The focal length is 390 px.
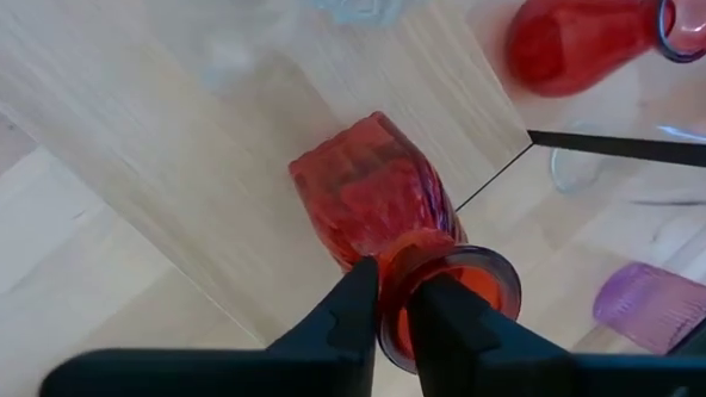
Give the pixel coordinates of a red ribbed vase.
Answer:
[367,190]

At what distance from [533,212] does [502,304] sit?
222mm

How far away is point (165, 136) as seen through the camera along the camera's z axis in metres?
0.178

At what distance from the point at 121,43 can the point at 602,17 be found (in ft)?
0.783

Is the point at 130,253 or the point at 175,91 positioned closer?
the point at 175,91

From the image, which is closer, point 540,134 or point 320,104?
point 320,104

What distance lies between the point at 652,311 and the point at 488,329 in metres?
0.319

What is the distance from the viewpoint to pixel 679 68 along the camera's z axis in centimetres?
30.7

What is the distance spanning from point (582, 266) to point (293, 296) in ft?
0.825

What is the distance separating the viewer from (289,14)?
18.2cm

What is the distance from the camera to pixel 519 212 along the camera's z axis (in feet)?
0.961

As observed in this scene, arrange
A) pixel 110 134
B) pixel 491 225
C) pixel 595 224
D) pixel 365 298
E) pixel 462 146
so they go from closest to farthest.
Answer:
1. pixel 365 298
2. pixel 110 134
3. pixel 462 146
4. pixel 491 225
5. pixel 595 224

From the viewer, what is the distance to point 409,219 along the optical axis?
4.82 inches

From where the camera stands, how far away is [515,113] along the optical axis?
225 mm

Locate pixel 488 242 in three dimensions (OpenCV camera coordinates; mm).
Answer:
(102, 33, 290)

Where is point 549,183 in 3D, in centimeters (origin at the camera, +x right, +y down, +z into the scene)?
(15.0, -1.2, 29.5)

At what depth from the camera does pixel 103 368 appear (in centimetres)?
3.5

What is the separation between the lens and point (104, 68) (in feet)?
0.545
